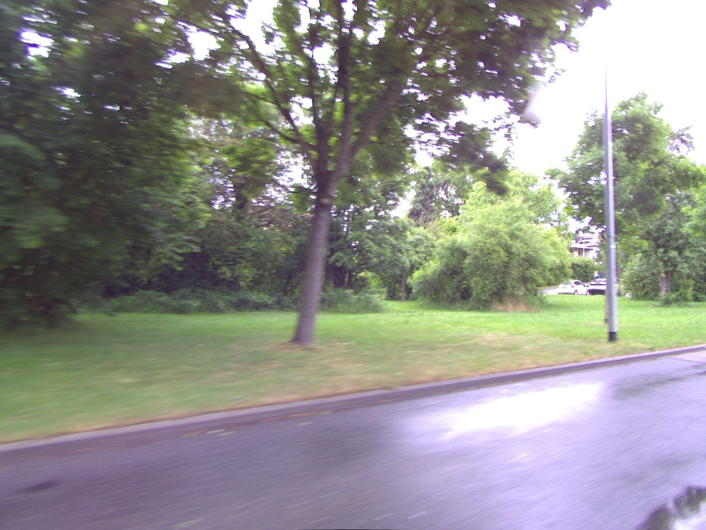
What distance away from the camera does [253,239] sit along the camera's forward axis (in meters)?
18.3

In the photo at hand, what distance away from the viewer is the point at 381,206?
2129 cm

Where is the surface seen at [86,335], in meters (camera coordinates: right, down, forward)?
(-5.12, 1.29, 8.36)

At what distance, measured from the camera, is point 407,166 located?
9.03 m

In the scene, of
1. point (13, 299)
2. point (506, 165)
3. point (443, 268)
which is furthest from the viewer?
point (443, 268)

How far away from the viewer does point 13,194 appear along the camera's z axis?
7.77 m

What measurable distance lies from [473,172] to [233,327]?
6.60m

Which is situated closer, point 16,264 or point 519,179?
point 16,264

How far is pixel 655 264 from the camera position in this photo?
80.5ft

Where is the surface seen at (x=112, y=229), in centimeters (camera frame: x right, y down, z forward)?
(-538, -76, 974)

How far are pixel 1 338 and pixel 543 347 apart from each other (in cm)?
990

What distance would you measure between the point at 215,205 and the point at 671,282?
2432 cm

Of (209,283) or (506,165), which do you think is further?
(209,283)

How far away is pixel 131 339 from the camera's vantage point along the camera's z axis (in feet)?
26.8

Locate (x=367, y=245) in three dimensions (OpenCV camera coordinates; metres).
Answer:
(0.62, -0.78, 18.19)

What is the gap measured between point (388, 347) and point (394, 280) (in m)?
25.8

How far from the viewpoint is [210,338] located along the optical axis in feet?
28.4

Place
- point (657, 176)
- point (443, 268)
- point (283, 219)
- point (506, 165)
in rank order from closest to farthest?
point (506, 165)
point (657, 176)
point (283, 219)
point (443, 268)

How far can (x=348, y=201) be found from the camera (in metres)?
10.2

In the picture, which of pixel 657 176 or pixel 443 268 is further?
pixel 443 268

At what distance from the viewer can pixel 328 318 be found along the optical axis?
44.5 feet

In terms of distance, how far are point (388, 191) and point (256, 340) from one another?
40.0 ft

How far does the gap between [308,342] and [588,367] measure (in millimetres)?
4717
